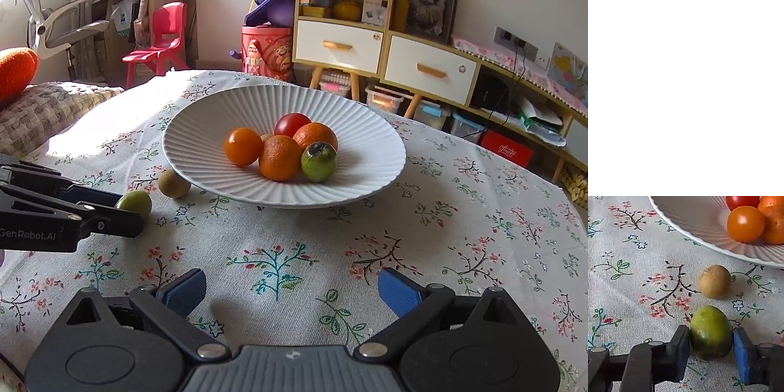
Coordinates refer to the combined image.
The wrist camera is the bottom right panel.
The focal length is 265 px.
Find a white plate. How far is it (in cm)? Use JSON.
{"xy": [683, 196], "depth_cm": 25.5}
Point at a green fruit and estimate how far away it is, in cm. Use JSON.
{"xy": [711, 332], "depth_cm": 14.3}
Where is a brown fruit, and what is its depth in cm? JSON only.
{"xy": [714, 281], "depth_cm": 18.4}
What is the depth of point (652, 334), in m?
0.17
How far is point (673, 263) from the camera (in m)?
0.22
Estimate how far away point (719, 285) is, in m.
0.18
